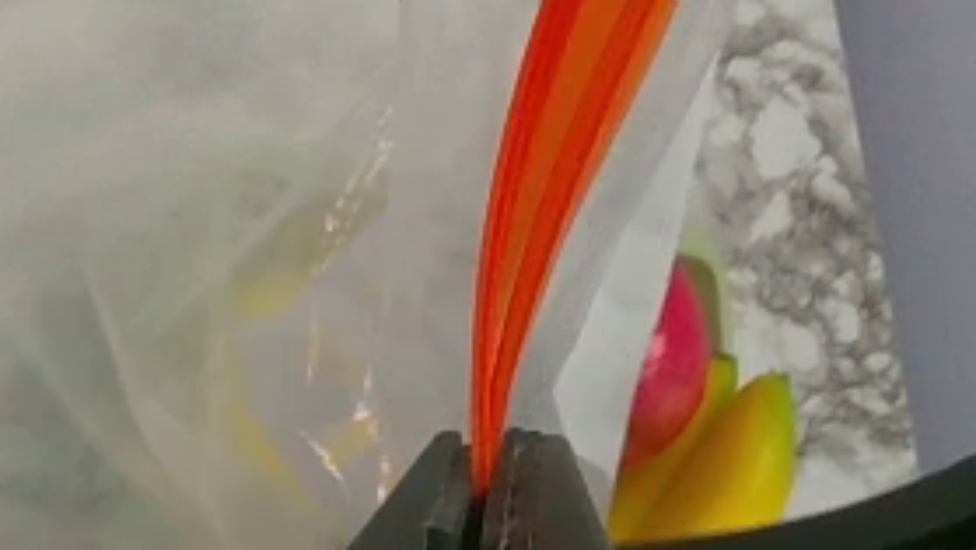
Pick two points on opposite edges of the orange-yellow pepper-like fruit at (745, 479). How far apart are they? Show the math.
True size ≈ 3.4 cm
Edges: (691, 448), (785, 502)
Size in pixels = √((785 - 691)² + (502 - 448)²) = 108 px
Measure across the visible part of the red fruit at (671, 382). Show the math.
True size ≈ 5.1 cm
Edges: (655, 449), (695, 286)
Size in pixels = √((695 - 655)² + (449 - 286)²) = 168 px
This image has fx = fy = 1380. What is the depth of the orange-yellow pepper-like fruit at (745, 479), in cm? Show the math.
Depth = focal length × true size / size in pixels = 1380 × 3.4 / 108 = 43.4 cm
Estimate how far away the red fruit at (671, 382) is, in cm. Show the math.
Depth = focal length × true size / size in pixels = 1380 × 5.1 / 168 = 41.9 cm
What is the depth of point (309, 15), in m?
0.486
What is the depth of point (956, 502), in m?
0.178
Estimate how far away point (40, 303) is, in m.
0.399
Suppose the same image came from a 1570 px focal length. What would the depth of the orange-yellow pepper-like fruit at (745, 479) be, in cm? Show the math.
Depth = focal length × true size / size in pixels = 1570 × 3.4 / 108 = 49.4 cm
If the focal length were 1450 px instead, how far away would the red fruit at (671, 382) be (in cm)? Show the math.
Depth = focal length × true size / size in pixels = 1450 × 5.1 / 168 = 44.0 cm
